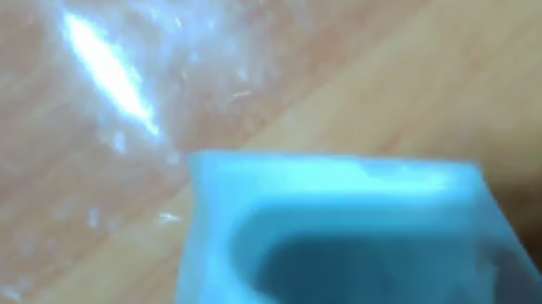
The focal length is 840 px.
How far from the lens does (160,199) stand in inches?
12.15

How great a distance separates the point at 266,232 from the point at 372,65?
10.4 cm

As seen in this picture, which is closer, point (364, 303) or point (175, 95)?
point (364, 303)

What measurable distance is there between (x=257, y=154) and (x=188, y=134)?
0.03 metres

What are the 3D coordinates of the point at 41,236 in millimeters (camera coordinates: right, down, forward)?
(-84, 31, 305)

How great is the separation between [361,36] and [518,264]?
99 mm

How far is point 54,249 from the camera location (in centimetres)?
30.5

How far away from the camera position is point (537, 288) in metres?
0.29

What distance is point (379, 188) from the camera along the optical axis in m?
0.23

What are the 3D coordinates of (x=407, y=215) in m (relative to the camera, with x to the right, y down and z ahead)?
(0.038, 0.018, 0.234)

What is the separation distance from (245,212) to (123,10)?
0.355 ft

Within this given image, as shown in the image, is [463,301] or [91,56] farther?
[91,56]

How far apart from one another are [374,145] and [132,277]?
0.10 m

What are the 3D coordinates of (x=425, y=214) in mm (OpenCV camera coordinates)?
(43, 17, 235)

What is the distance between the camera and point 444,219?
23.7cm

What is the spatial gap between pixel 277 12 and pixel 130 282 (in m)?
0.11

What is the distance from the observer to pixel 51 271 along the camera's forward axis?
0.30 m

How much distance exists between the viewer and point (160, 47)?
0.31 metres

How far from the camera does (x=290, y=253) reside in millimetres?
233

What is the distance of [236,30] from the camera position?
31.1 centimetres

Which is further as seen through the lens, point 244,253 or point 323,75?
point 323,75
